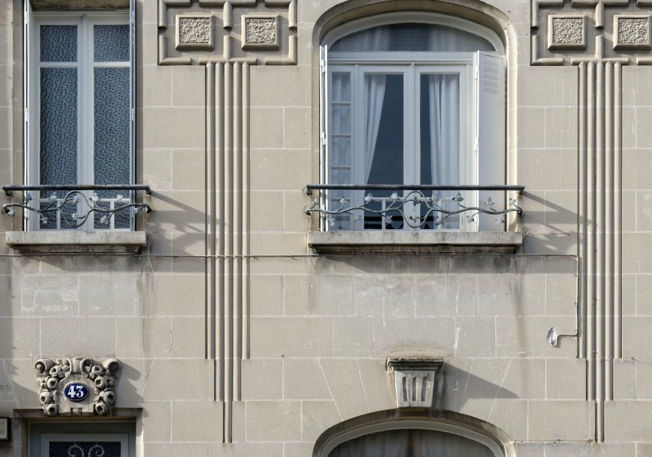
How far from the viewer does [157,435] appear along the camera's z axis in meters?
13.8

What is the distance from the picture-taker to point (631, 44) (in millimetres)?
14347

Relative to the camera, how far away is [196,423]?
1382 centimetres

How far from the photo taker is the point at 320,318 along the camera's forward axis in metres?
14.0

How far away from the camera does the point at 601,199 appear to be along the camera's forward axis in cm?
1417

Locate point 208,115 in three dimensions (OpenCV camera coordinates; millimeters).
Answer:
(-1392, -1337, 14251)

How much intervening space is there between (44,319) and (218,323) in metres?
2.00

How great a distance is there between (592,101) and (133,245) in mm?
5651

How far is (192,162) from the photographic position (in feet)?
46.5

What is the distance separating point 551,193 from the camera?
46.6 ft

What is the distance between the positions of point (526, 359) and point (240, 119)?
4.36m

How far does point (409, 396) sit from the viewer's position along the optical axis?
45.2ft

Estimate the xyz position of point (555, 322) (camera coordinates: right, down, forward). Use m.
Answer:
(2.66, 1.09, 13.98)

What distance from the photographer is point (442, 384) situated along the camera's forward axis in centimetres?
1390

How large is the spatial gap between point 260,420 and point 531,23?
570cm

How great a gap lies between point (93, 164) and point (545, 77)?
18.1 feet

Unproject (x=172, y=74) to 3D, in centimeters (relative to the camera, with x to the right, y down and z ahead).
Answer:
(-182, -182, 1431)

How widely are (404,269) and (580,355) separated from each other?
7.45ft
